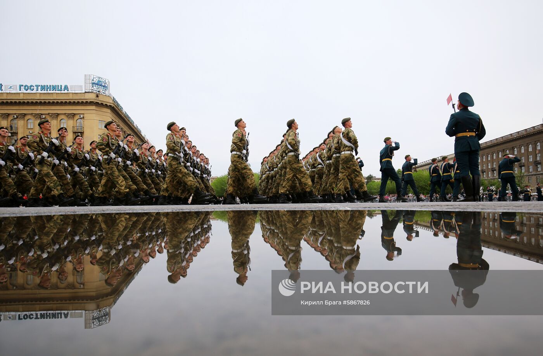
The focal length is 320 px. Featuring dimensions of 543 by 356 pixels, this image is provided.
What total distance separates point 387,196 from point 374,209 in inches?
2481

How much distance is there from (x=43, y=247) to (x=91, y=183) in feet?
37.8

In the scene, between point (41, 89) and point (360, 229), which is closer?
point (360, 229)

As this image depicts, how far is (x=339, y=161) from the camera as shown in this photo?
9617 millimetres

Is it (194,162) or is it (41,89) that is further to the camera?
(41,89)

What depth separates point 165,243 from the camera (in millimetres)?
2154

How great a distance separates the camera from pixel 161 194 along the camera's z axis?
29.6 ft

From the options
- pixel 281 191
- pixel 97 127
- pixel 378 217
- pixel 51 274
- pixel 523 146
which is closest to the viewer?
pixel 51 274

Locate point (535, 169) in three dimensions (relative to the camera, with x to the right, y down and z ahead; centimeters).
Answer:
(5319, -176, 6375)

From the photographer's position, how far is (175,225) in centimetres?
318

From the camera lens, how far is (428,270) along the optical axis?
1.31m

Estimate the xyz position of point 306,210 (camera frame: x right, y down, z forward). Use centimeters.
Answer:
(55, 52, 505)

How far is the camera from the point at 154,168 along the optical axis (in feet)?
42.1

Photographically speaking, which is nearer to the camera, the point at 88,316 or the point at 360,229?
the point at 88,316

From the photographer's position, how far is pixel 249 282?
1242mm

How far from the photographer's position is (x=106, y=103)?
146ft

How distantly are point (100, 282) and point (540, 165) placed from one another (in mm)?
80794

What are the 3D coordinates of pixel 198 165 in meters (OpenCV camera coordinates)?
(-2.89, -0.51, 12.47)

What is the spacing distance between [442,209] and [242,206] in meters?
3.78

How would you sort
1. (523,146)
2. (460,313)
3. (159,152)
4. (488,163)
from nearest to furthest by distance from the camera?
(460,313) → (159,152) → (523,146) → (488,163)

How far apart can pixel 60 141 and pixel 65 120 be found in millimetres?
41862

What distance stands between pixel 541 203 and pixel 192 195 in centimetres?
820

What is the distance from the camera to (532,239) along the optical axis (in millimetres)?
2053
